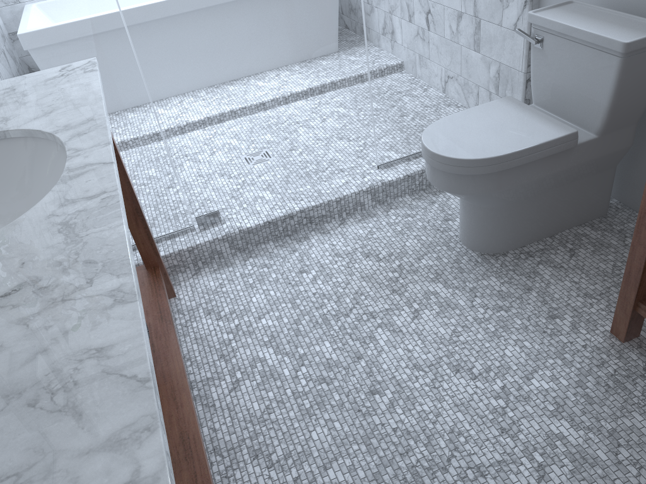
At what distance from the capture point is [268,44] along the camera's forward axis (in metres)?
4.85

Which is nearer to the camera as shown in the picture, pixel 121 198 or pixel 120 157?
pixel 121 198

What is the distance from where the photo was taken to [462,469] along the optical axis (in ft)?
4.65

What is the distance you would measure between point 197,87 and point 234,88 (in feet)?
1.11

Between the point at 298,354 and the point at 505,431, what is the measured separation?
662 mm

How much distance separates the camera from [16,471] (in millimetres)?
564

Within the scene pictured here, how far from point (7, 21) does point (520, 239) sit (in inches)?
204

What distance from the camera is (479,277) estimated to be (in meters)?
1.97

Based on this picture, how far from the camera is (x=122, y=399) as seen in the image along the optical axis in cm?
62

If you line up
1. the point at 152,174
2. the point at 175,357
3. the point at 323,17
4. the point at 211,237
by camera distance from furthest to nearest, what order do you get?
1. the point at 323,17
2. the point at 152,174
3. the point at 211,237
4. the point at 175,357

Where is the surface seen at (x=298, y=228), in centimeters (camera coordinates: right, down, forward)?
(-10, -6, 233)

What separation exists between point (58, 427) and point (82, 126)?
2.84 ft

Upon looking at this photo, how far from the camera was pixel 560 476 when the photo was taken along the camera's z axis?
4.49ft

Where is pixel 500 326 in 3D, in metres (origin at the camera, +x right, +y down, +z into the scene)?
(0.57, 0.27, 1.78)

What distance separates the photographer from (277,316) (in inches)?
77.1

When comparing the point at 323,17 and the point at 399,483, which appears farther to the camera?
the point at 323,17

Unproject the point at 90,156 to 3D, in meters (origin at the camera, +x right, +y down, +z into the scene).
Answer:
(-0.47, -0.17, 1.14)

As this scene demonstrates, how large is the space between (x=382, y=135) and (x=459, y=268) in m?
2.59

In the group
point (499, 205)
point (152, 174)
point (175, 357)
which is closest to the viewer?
point (175, 357)

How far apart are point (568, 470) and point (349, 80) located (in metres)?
3.97

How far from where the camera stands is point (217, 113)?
4.48 meters

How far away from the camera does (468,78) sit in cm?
479
